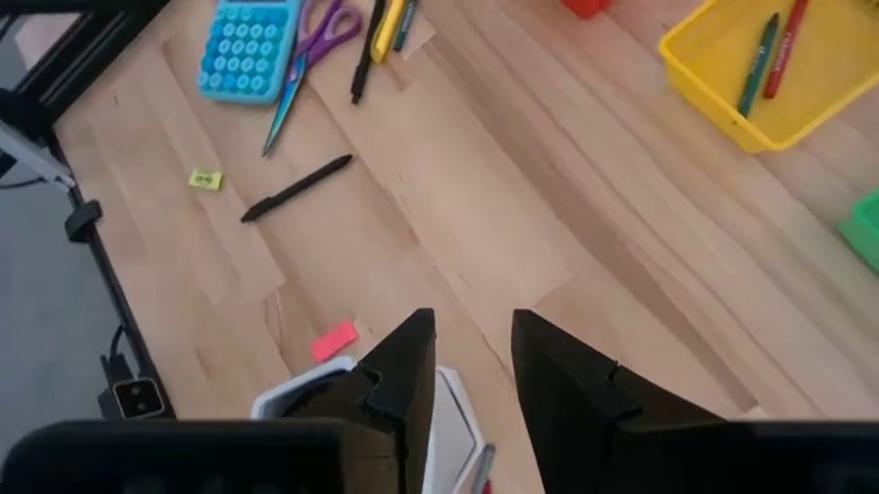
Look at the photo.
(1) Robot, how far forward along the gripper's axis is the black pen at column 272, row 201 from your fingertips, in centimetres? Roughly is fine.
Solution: Measured along the approach axis, the fingertips are short of the black pen at column 272, row 201 by 36 cm.
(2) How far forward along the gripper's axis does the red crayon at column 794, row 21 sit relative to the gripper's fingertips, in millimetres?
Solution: Counting only the direction the gripper points, the red crayon at column 794, row 21 is ahead of the jaw tips by 282 mm.
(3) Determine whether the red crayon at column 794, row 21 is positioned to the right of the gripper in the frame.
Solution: Yes.
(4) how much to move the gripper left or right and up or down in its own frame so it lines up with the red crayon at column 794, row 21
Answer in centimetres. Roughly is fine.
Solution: Aligning the claw with the red crayon at column 794, row 21 in the gripper's frame takes 26 cm right and 10 cm up.
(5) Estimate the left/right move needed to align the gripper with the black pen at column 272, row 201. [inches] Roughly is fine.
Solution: To line the gripper up with the black pen at column 272, row 201, it needs to move 7 in left.
